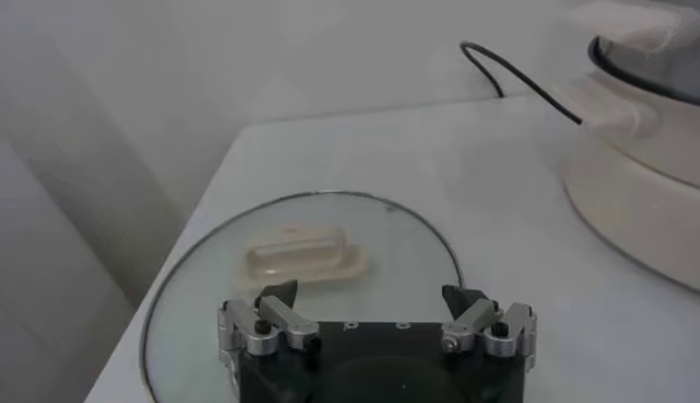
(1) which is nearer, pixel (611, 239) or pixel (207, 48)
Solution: pixel (611, 239)
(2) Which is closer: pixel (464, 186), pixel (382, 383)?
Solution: pixel (382, 383)
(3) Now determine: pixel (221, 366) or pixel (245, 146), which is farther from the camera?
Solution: pixel (245, 146)
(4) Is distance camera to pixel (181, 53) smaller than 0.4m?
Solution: no
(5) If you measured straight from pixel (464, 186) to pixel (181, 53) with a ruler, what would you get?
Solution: approximately 0.472m
